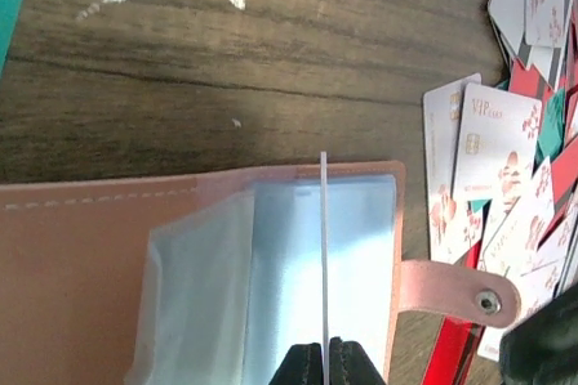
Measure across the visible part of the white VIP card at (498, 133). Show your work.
True span ≈ 5.4 cm
Edges: (489, 199), (504, 92)
Span in pixels = √((504 - 489)² + (199 - 92)²) = 108 px
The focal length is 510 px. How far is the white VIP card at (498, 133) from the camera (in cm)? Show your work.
Depth = focal length · true span / span in pixels = 510 · 5.4 / 108 = 25.5 cm
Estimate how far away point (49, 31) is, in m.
0.09
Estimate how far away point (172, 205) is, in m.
0.11
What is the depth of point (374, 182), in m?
0.17
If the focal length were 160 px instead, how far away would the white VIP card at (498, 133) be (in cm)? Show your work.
Depth = focal length · true span / span in pixels = 160 · 5.4 / 108 = 8.0 cm
